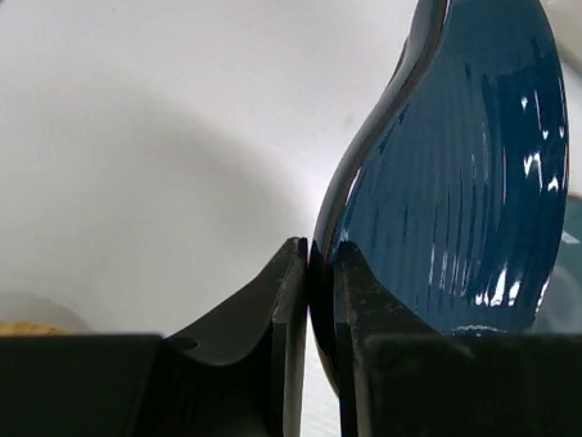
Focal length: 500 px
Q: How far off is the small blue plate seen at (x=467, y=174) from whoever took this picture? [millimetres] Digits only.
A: 173
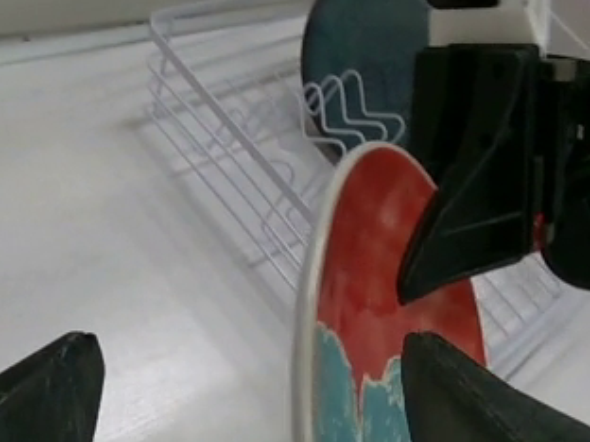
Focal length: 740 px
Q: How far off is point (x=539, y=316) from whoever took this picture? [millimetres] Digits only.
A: 756
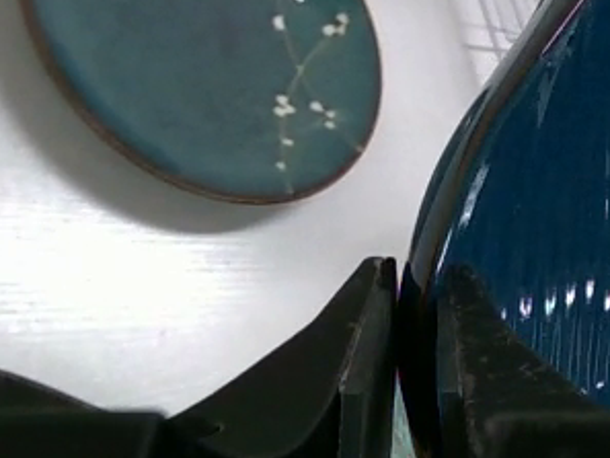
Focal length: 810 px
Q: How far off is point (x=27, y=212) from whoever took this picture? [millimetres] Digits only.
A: 380
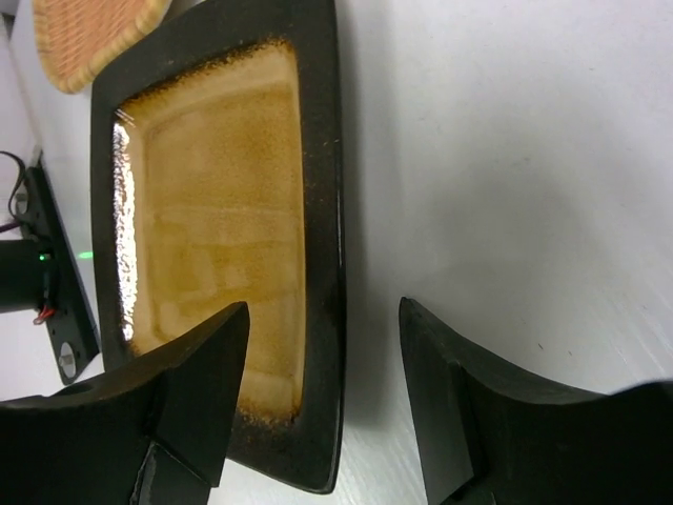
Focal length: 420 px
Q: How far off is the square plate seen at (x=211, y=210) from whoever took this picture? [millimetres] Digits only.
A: 210
